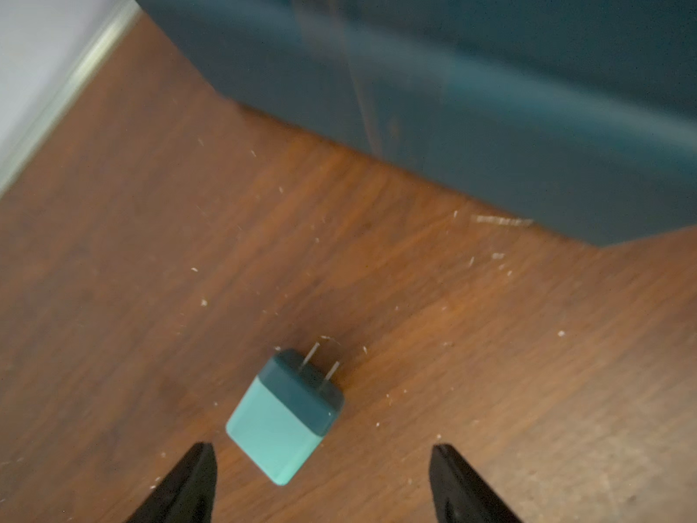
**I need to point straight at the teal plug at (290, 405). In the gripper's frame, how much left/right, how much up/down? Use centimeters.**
1.7 centimeters left, then 2.2 centimeters down.

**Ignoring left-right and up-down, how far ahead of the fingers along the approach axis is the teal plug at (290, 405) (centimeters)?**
3.1 centimeters.

